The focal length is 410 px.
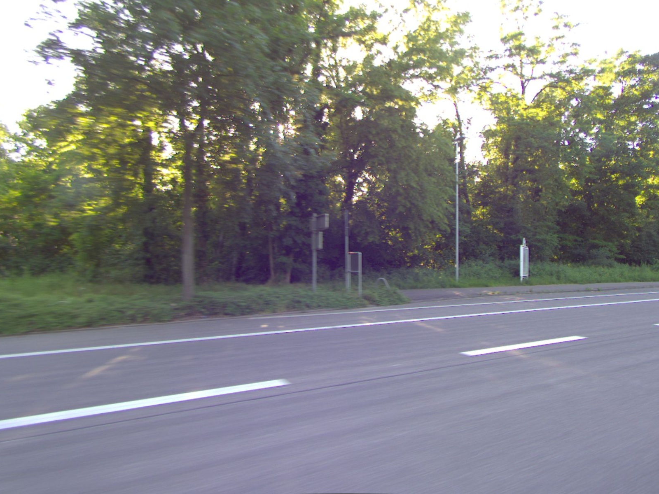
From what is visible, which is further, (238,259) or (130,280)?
(238,259)

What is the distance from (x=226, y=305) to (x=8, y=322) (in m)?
4.77

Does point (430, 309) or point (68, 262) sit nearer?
point (430, 309)

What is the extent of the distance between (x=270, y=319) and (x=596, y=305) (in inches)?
391

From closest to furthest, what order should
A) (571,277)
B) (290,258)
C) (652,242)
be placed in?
(290,258), (571,277), (652,242)

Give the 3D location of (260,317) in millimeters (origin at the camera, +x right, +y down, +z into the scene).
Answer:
(-1840, 1825, 11070)

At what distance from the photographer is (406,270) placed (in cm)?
2434

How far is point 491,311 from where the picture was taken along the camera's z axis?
11.0 metres

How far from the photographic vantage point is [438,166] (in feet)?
77.2

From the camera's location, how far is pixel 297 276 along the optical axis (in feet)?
73.5

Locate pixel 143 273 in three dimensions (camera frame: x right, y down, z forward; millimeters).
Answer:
(-8300, 1126, 18660)

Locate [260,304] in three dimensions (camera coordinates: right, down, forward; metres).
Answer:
(-2.07, 1.66, 12.33)

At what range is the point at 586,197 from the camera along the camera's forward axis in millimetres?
37902

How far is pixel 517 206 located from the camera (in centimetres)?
3233

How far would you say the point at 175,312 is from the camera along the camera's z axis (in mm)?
11055

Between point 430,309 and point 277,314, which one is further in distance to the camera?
point 430,309

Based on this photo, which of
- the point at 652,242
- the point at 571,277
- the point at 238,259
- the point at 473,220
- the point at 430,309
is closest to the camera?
the point at 430,309

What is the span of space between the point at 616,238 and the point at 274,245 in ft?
107

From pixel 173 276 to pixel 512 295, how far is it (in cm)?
1593

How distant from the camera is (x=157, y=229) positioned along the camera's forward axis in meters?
18.5

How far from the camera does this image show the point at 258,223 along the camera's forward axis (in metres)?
19.9

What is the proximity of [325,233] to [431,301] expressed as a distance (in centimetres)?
1075

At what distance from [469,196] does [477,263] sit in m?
9.17
